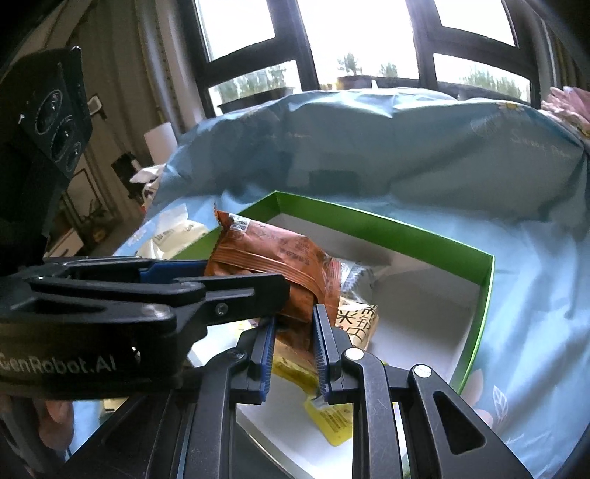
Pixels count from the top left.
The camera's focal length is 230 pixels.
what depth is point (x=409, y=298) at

20.4 centimeters

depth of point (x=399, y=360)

15.9 centimeters

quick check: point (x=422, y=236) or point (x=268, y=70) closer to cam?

Point (x=422, y=236)

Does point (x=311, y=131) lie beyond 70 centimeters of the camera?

No

